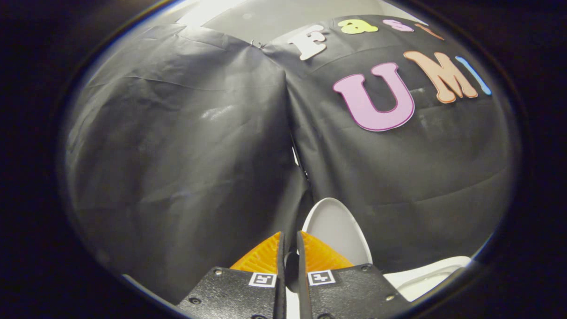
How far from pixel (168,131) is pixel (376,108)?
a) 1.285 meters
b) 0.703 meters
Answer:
b) 0.703 meters
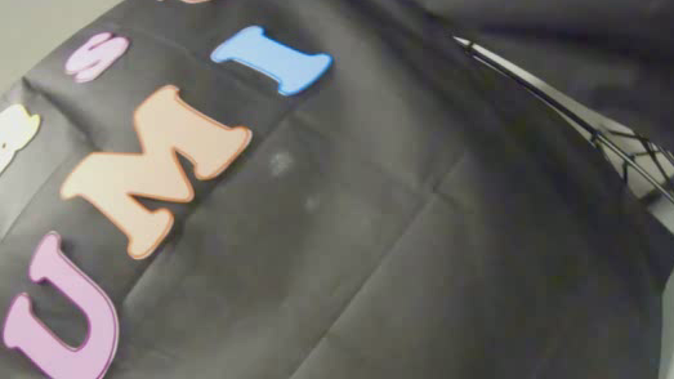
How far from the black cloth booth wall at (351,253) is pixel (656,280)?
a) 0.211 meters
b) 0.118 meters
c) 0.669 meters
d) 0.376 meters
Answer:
c) 0.669 meters
